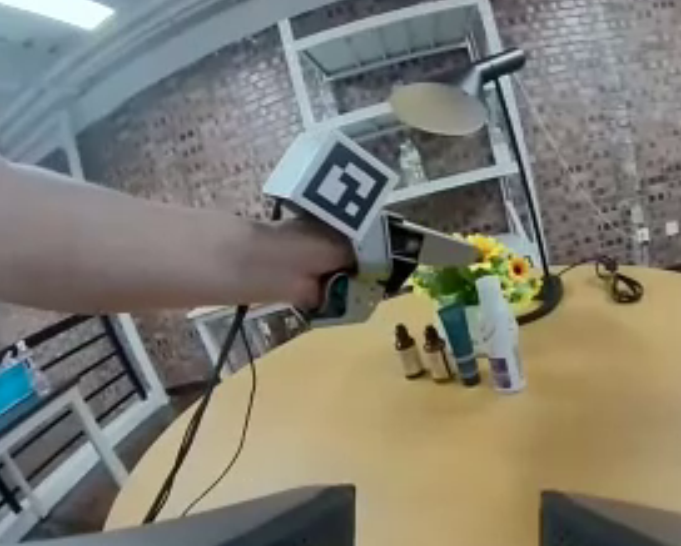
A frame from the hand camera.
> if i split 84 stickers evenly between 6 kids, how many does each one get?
each kid gets 14 stickers.
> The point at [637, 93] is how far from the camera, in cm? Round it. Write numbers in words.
one hundred eighty-six centimetres
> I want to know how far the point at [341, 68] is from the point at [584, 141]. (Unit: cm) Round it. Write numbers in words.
one hundred sixty-three centimetres
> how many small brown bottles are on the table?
two of them
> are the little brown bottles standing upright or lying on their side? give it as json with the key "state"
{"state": "upright"}
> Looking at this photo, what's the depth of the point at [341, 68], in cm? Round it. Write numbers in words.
two hundred thirty-one centimetres
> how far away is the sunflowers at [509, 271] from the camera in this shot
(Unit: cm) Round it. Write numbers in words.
forty-three centimetres
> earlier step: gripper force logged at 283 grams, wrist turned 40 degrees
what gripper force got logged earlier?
283 grams
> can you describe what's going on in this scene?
someone's arm is reaching over a light wooden table, holding a gripper device with a black and white square marker on it. bottles, a tube and some yellow flowers are grouped together on the table near a desk lamp. behind them there's a brick wall and a white shelf.
